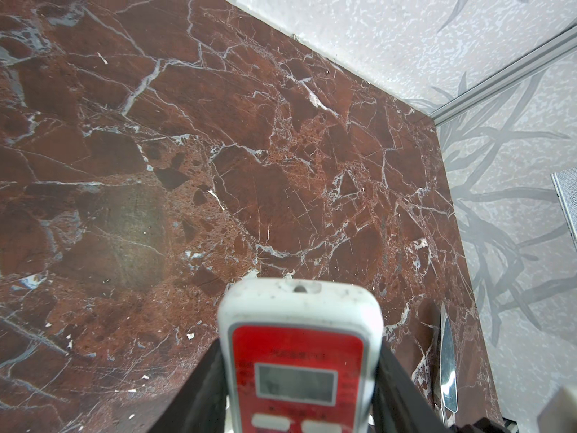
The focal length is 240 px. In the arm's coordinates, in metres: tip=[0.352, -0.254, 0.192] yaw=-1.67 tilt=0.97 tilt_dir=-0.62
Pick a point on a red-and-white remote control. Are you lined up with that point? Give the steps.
Red-and-white remote control: pixel (300, 331)
Where the gripper would land, going straight down: (300, 356)
Offset right in the picture ≈ -0.014 m
Offset up in the picture ≈ 0.011 m
Picture right, in the arm's axes = (cos(yaw), sin(yaw)) = (cos(-1.67), sin(-1.67)) = (-0.099, -0.995)
Picture up, in the arm's axes = (-sin(yaw), cos(yaw)) = (0.995, -0.099)
Move = offset right * picture right + offset up * picture up = -0.014 * (-0.099, -0.995) + 0.011 * (0.995, -0.099) = (0.012, 0.013) m
Goal = tip + move = (0.352, -0.254) + (0.012, 0.013) = (0.364, -0.241) m
Distance to move = sqrt(0.012^2 + 0.013^2) = 0.018 m
Lined up (within 0.02 m)? 0.018 < 0.02, so yes
